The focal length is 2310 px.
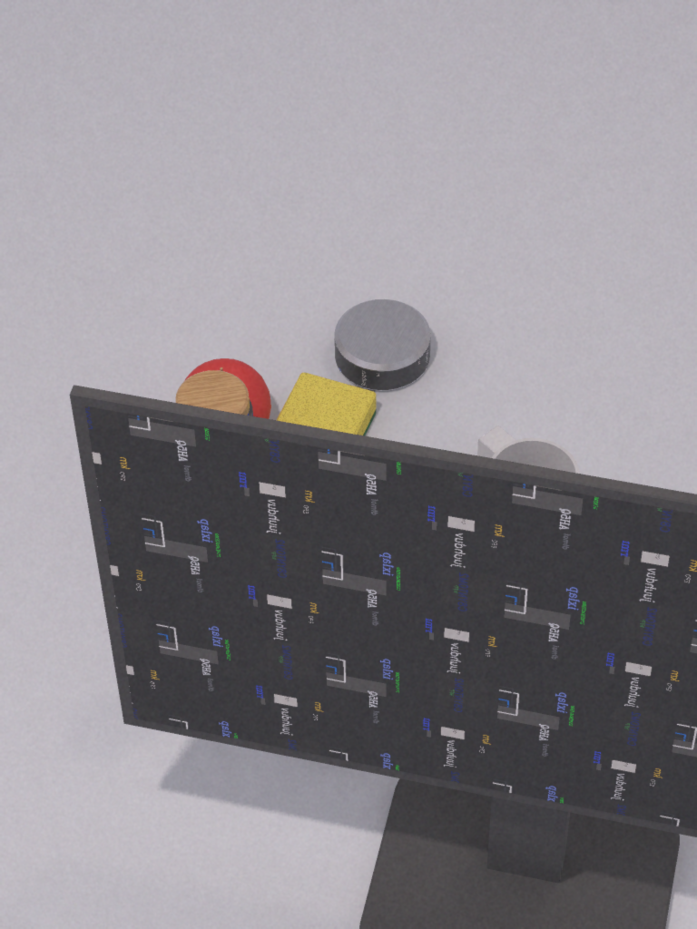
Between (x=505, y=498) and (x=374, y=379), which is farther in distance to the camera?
(x=374, y=379)

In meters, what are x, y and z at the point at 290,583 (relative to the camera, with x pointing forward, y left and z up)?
(1.485, 0.037, -0.077)

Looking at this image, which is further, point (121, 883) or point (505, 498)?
point (121, 883)

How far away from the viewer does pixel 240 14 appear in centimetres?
236.0

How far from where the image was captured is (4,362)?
206.7cm

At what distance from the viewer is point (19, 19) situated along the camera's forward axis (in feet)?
7.743

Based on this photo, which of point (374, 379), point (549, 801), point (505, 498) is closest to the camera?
point (505, 498)

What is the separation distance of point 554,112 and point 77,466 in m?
0.619

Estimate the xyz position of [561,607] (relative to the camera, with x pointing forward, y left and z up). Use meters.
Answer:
(1.435, -0.132, -0.089)

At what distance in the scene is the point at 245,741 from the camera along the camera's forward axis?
5.420ft

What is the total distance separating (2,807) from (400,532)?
0.522 m

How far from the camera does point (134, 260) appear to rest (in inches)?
84.41

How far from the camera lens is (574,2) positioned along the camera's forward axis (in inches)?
93.12

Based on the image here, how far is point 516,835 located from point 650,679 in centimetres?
25.8

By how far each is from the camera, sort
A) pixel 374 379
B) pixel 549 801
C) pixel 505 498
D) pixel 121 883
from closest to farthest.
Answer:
pixel 505 498 < pixel 549 801 < pixel 121 883 < pixel 374 379

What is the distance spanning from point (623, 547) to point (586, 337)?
72.3 centimetres

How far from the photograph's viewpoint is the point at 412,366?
202.3 cm

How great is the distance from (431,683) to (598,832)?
0.284 meters

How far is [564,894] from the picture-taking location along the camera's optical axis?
1.716 meters

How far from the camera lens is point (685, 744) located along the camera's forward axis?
4.989 feet

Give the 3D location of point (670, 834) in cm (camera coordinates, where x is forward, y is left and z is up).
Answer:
(174.7, -24.3, -28.0)

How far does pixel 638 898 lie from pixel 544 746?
0.216 meters
